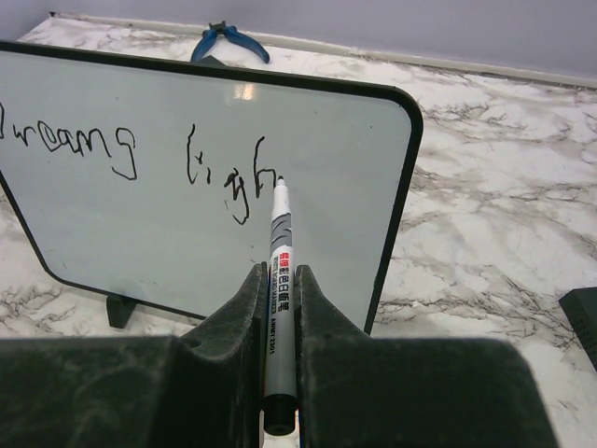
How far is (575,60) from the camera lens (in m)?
0.536

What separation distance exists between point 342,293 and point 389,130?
120 mm

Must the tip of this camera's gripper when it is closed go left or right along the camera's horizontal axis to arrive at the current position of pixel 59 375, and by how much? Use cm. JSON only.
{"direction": "left", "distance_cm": 1.6}

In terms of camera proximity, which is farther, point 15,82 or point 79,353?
point 15,82

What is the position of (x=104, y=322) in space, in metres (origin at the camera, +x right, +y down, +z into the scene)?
(-0.182, 0.089, 0.336)

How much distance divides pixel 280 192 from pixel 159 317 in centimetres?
21.8

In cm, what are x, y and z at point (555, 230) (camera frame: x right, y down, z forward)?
(26.8, 0.3, 38.1)

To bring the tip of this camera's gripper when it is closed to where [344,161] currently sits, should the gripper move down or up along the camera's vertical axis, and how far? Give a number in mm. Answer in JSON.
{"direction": "up", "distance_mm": 55}

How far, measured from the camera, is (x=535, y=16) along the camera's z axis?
1.662 feet

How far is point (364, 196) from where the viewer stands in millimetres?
208

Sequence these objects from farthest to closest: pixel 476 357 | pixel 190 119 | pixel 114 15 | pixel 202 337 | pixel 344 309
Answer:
pixel 114 15 → pixel 344 309 → pixel 190 119 → pixel 202 337 → pixel 476 357

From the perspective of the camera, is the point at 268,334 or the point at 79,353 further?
the point at 268,334

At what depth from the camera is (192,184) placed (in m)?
0.234

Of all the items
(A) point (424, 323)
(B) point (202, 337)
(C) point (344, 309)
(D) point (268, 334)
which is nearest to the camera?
(B) point (202, 337)

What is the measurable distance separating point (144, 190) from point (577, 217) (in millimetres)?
430

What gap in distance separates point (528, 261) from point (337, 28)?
46.3 cm

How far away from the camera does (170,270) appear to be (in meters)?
0.287

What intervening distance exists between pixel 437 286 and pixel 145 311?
0.913 feet

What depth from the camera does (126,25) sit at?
66.2 cm

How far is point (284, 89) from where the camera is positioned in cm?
18.5

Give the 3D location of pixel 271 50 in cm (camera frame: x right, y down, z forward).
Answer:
(-4.8, -28.9, 59.7)

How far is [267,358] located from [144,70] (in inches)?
6.82

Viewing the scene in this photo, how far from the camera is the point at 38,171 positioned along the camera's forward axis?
0.861 feet

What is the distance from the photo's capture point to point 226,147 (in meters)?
0.212

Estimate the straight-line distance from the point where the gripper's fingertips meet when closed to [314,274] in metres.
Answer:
0.104

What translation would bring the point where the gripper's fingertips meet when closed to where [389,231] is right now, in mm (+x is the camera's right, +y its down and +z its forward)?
(58, -17, 68)

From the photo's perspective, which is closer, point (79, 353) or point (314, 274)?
point (79, 353)
